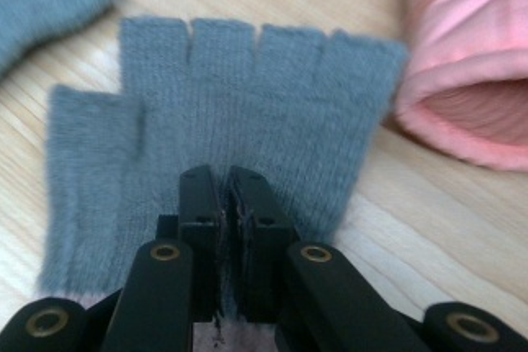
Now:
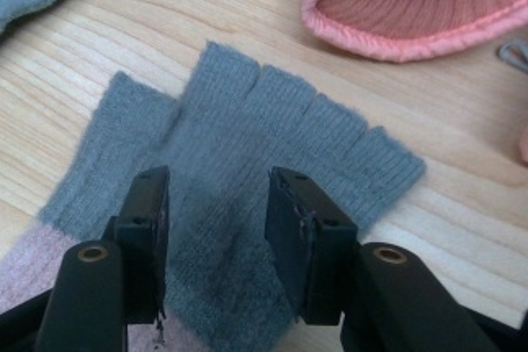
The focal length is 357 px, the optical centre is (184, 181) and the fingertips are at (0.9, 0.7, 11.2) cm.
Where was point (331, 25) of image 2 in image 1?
[428, 120]
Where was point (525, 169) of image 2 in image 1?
out of view
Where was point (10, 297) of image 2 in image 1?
out of view
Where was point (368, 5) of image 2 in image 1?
[481, 106]
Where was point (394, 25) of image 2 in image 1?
[505, 130]
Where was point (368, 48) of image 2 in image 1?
[464, 150]
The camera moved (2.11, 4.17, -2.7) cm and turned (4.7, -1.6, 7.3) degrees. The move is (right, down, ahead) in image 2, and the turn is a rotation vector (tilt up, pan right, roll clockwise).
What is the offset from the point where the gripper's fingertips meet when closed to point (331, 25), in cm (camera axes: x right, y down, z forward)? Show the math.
Match in image 1: (428, 120)
Lens distortion: small
With the camera's turn undone = (428, 120) rotated by (-4.7, 1.6, -7.3) degrees = (431, 118)
Parallax in x = 431 - 331 = 100 px
Pixels from centre = 431 - 184 = 247 px
Depth = (focal length · move right - pixels from centre · move ahead) / parallax = (357 · 2.11 - 247 · (-2.7)) / 100 = (753.27 - (-666.9)) / 100 = 1420.17 / 100 = 14.2 cm
Right of the camera = (x - centre x) · depth / focal length = (331 - 184) · 14.2 / 357 = 5.8 cm
Down from the camera = (y - centre y) · depth / focal length = (25 - 181) · 14.2 / 357 = -6.2 cm
From the fingertips = (right, down, depth) - fingertips = (5.8, -6.2, 14.2) - (0.9, 0.7, 11.2) = (4.9, -6.9, 3.0) cm
Between the fingers? no
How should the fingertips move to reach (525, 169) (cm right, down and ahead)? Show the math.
Match in image 1: out of view, so can't triangulate
Estimated depth ≈ 13.2 cm
Right of the camera ≈ 12.8 cm
Down from the camera ≈ -0.4 cm
From the fingertips = (right, down, depth) - fingertips = (12.8, -0.4, 13.2) - (0.9, 0.7, 11.2) = (11.9, -1.1, 2.0) cm
Between the fingers? no
